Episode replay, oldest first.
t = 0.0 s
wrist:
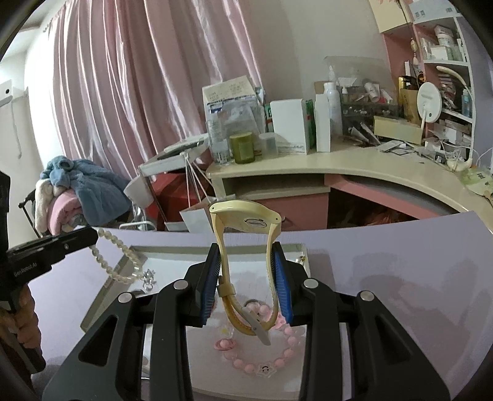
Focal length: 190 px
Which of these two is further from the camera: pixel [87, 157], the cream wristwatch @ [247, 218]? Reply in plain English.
Looks like pixel [87, 157].
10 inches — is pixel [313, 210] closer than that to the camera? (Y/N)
N
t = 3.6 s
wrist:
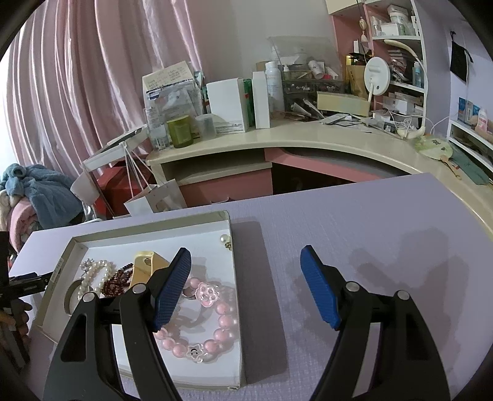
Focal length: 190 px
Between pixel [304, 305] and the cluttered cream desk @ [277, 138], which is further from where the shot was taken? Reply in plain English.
I think the cluttered cream desk @ [277, 138].
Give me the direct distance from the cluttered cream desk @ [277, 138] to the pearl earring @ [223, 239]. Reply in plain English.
About 15.8 inches.
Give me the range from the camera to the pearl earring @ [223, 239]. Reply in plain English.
Maybe 8.5 inches.
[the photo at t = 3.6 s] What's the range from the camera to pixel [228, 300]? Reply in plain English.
I'd estimate 6.2 inches.
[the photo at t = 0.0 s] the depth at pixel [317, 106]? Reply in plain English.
Approximately 20.9 inches.
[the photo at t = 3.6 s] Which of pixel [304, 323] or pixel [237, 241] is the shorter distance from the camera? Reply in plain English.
Pixel [304, 323].
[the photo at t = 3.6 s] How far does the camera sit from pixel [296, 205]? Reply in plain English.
Roughly 10.1 inches from the viewpoint.
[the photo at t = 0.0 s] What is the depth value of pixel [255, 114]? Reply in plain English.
Close to 23.8 inches.
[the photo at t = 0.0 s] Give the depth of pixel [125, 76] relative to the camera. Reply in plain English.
That's 26.9 inches.
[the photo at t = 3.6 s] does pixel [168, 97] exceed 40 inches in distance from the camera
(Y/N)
N
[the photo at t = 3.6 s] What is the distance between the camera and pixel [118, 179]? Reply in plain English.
I'd say 24.0 inches.
